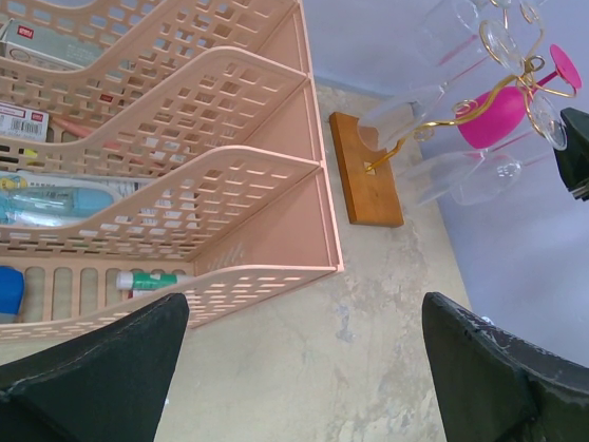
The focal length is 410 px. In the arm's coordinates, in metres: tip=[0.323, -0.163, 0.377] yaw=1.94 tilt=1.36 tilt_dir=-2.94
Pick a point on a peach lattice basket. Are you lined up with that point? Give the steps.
Peach lattice basket: at (207, 113)
Spot straight below the gripper: (100, 389)
Error right in the picture ≈ 0.002 m
Error up in the picture ≈ 0.209 m
Picture right, in the arm's axes = (cos(yaw), sin(yaw)) = (cos(1.94), sin(1.94)) = (-0.361, 0.933)
Picture up, in the arm's axes = (-sin(yaw), cos(yaw)) = (-0.933, -0.361)
Move = error right · picture right + error up · picture up = 0.002 · (-0.361, 0.933) + 0.209 · (-0.933, -0.361) = (-0.196, -0.074) m
Target = tip + move = (0.323, -0.163) + (-0.196, -0.074) = (0.127, -0.237) m
Length of the move = √((-0.196)² + (-0.074)²) = 0.210 m
Lined up (within 0.02 m)? 0.210 ≥ 0.02, so no
